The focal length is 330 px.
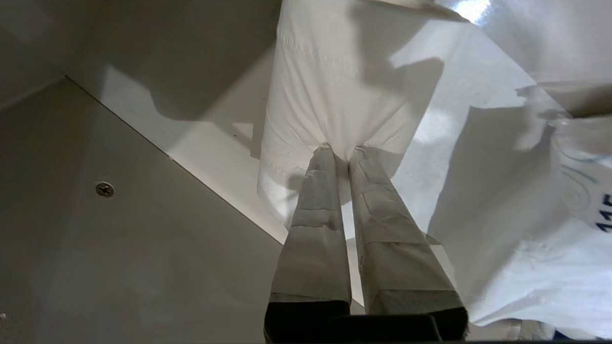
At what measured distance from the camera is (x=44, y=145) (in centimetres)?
14.3

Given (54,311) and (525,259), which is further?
(525,259)

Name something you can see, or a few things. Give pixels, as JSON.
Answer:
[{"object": "toilet-paper roll", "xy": [337, 95]}]

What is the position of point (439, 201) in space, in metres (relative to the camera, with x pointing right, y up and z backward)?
(0.079, -0.017, -0.190)

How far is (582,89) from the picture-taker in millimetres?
140

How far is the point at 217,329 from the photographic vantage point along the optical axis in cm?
15.9

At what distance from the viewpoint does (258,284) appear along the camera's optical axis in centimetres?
19.3

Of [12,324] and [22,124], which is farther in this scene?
[22,124]

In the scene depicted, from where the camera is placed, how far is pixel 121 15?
0.149 metres

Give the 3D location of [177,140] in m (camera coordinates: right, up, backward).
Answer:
(-0.072, 0.018, -0.183)

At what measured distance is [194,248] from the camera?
17.3 centimetres

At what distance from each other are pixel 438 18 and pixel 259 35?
7.6 centimetres

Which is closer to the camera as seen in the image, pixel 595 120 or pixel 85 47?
pixel 595 120

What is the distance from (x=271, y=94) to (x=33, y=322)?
121 millimetres

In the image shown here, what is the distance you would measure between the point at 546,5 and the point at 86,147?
0.209m

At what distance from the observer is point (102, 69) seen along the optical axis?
0.164 m

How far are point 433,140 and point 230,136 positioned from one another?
0.107 m

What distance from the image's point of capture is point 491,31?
0.132 metres
